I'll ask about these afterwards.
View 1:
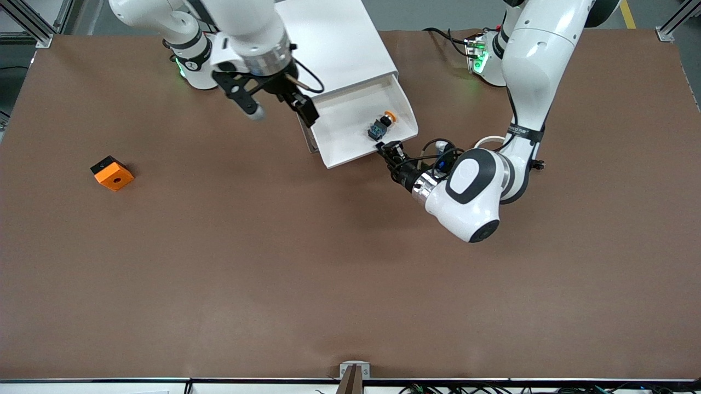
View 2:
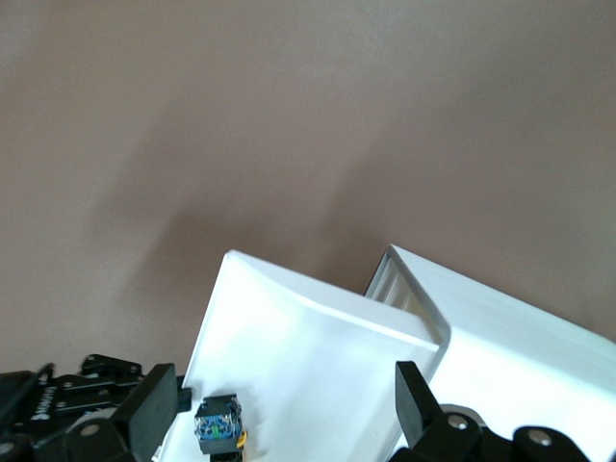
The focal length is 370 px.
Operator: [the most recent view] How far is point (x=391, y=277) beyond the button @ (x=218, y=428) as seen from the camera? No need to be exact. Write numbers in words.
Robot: Fifteen centimetres.
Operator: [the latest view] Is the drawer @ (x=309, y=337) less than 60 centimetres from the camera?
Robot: Yes.
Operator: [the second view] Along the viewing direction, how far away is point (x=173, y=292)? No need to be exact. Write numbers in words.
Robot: Fifty-six centimetres.
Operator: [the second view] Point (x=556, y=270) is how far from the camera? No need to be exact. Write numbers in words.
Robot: Fifty-three centimetres.
